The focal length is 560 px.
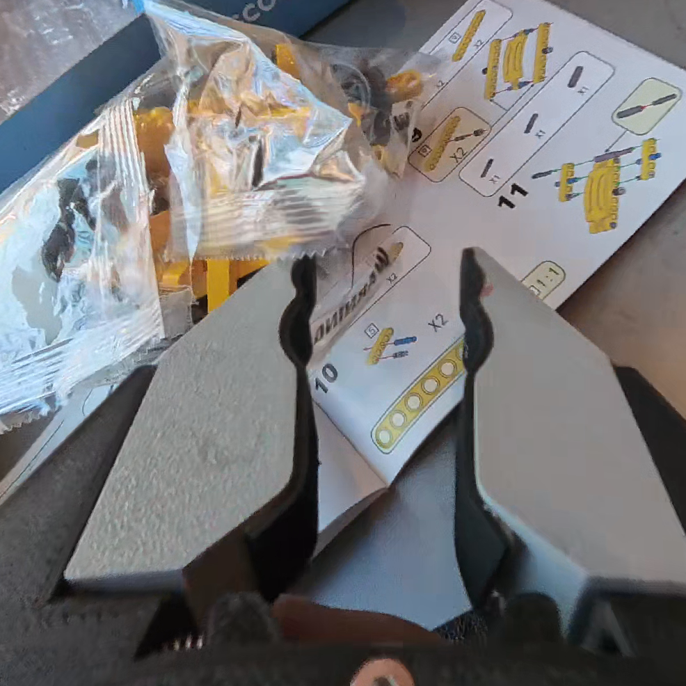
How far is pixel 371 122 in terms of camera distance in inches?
7.56

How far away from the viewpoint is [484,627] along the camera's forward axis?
17.4 cm

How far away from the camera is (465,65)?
22.7cm

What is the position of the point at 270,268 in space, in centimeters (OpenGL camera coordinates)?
(-1.4, 1.6, -11.9)

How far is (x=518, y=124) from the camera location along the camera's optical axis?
0.210m

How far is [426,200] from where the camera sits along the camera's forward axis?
214mm

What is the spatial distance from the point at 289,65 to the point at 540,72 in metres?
0.112

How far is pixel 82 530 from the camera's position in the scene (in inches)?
2.86

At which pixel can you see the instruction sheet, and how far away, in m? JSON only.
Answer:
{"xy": [575, 157], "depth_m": 0.198}

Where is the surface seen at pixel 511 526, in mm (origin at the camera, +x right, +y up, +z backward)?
(21, -22, -69)

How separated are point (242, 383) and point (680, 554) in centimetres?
6.5

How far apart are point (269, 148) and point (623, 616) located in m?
0.133

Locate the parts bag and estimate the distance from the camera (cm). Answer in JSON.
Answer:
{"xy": [126, 229], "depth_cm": 16.8}

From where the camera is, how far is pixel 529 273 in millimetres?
191

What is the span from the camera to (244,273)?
0.586 feet
